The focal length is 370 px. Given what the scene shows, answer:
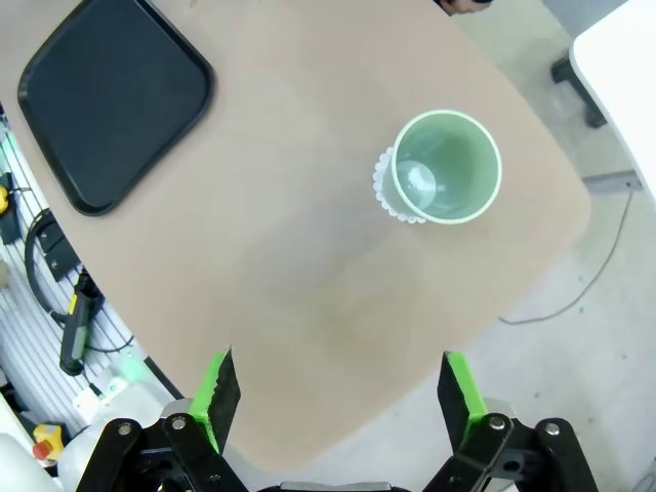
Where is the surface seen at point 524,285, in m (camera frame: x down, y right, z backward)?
(0.036, 0.247, -0.425)

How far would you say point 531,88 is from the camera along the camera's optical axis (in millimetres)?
1238

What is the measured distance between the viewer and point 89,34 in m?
0.412

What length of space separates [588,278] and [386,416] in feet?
3.248

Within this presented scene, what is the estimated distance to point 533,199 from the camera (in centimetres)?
41.5

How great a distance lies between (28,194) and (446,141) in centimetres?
78.0

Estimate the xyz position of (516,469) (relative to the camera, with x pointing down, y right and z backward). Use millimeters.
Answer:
(59, 52, -81)

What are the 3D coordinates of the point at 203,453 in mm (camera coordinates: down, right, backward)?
(50, -32, -82)

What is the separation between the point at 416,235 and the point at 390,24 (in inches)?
10.69

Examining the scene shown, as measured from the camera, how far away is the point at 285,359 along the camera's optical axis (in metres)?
0.442

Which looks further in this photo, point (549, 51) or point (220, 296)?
point (549, 51)

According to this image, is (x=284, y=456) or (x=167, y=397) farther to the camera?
(x=167, y=397)

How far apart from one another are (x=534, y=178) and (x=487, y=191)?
0.199 metres

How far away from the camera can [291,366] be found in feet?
1.453

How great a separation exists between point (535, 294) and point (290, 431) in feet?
3.838

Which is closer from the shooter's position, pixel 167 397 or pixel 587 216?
pixel 587 216

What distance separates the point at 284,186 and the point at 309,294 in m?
0.130

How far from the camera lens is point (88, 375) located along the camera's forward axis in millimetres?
600

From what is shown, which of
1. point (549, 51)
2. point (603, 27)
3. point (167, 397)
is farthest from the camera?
point (549, 51)

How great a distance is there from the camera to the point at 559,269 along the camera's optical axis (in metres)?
1.248

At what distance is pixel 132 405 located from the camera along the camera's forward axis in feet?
1.781

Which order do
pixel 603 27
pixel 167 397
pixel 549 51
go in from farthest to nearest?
pixel 549 51 > pixel 167 397 > pixel 603 27

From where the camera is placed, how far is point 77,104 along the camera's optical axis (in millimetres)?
422
